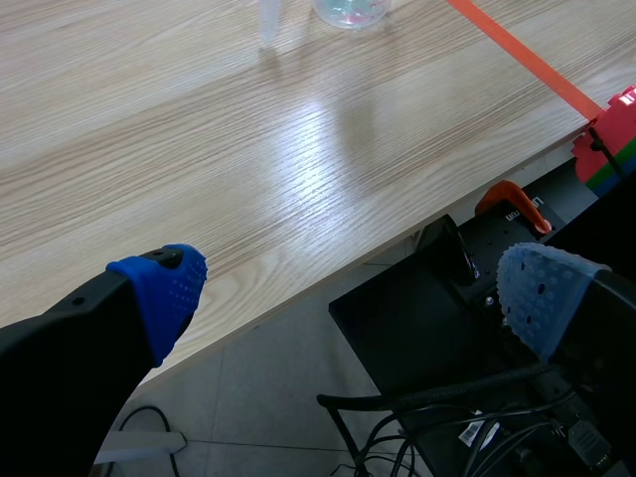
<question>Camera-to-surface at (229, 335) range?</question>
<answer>Approximately 244mm.</answer>
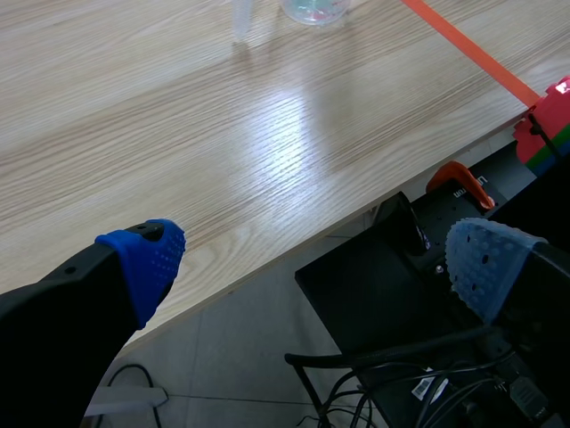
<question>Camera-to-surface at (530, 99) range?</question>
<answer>Approximately 323mm.</answer>
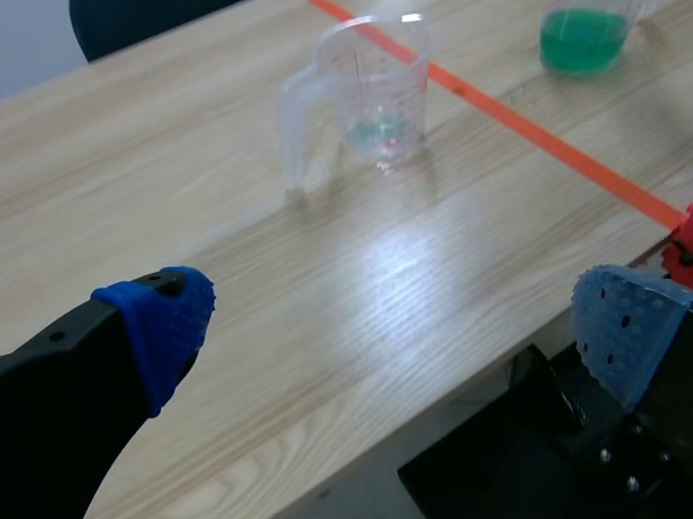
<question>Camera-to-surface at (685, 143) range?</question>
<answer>Approximately 373mm.</answer>
